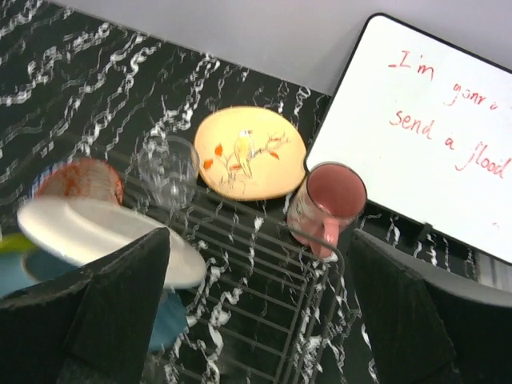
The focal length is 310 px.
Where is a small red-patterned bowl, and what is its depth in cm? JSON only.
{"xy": [88, 178], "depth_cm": 41.3}
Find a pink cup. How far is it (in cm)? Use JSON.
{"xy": [330, 200], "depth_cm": 46.2}
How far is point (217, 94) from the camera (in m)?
0.633
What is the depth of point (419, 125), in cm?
52.6
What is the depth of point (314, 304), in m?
0.463
